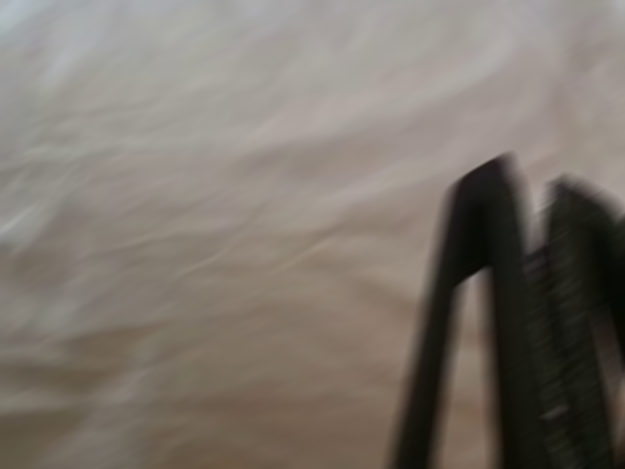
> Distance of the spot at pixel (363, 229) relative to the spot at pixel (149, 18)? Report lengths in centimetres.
13.8
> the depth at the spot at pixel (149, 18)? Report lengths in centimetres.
43.9
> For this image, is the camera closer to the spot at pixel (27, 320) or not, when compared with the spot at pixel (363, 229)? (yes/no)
no
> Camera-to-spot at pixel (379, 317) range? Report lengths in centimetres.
38.8
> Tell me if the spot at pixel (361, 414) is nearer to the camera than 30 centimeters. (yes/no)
no
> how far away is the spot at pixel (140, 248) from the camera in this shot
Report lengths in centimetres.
42.7
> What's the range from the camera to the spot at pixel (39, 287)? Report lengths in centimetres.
45.6
